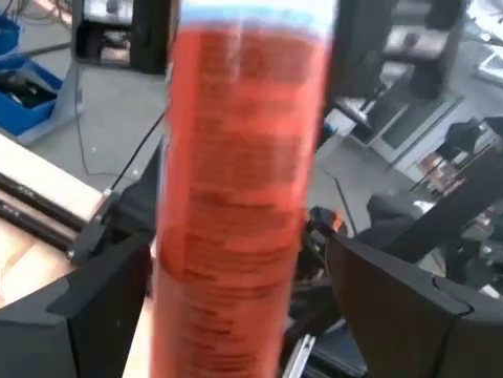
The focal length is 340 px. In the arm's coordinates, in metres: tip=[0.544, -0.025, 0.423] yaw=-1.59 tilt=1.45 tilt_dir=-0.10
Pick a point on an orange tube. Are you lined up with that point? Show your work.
Orange tube: at (244, 189)
Where the gripper would land if it went straight down: (240, 251)
Gap right in the picture ≈ -0.015 m
Gap up in the picture ≈ -0.007 m, ignoring height (the point only appears above the landing spot because of the viewpoint)
Picture right, in the arm's axes = (cos(yaw), sin(yaw)) = (cos(-1.59), sin(-1.59)) = (-0.019, -1.000)
Picture up, in the arm's axes = (-sin(yaw), cos(yaw)) = (1.000, -0.019)
Move = gap right · picture right + gap up · picture up = -0.015 · (-0.019, -1.000) + (-0.007) · (1.000, -0.019) = (-0.007, 0.015) m
Goal = tip + move = (0.544, -0.025) + (-0.007, 0.015) = (0.537, -0.010) m
Distance to move = √((-0.007)² + 0.015²) = 0.017 m
Lined up (within 0.02 m)? 0.017 < 0.02, so yes
